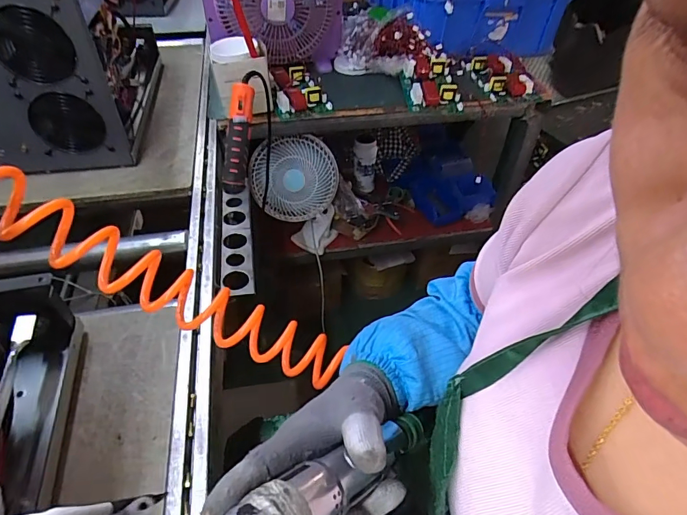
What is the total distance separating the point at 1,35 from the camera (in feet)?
1.995

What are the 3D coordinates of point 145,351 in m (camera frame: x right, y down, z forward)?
(-0.250, 0.119, 0.540)

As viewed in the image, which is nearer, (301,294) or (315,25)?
(315,25)

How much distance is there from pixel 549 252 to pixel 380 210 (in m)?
0.984

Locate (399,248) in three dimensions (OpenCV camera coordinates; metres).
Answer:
(0.166, -0.027, 1.265)

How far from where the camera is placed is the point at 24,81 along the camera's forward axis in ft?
2.148

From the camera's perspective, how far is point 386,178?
4.296 ft

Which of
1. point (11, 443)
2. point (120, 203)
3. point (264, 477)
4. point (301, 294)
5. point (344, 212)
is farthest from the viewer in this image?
point (301, 294)

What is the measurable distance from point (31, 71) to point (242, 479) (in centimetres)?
71.0

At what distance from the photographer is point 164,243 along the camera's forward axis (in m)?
0.700

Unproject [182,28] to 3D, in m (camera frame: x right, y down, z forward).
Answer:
(-0.468, -0.664, 1.243)

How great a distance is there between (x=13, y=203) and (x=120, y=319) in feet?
0.788

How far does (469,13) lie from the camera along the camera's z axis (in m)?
0.974

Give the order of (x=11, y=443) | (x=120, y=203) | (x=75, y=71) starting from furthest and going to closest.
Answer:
(x=120, y=203) > (x=75, y=71) > (x=11, y=443)

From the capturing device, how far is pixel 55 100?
27.01 inches

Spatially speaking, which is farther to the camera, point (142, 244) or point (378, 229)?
point (378, 229)

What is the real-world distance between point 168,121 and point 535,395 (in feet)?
2.952

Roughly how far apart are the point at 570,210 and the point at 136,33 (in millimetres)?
1093

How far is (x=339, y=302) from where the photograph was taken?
1435 mm

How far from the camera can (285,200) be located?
1022mm

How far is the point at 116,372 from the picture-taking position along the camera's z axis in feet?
1.701

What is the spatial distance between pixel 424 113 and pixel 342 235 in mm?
404
